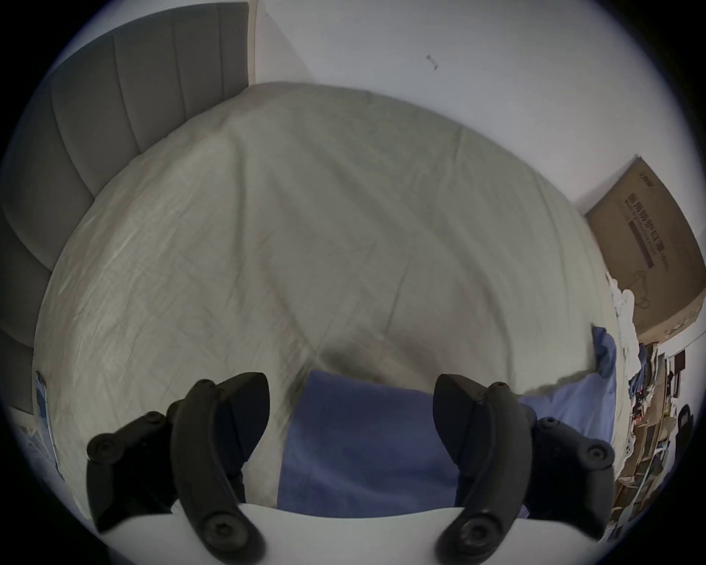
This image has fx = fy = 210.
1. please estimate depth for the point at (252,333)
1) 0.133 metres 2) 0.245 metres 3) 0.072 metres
1
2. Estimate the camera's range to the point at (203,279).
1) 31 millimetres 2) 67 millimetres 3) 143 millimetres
3
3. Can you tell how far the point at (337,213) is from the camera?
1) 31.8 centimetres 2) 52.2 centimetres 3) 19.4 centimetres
3
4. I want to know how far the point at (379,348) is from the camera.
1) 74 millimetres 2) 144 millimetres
2
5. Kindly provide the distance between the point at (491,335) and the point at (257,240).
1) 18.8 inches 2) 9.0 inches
2
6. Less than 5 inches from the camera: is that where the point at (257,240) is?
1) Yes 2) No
2
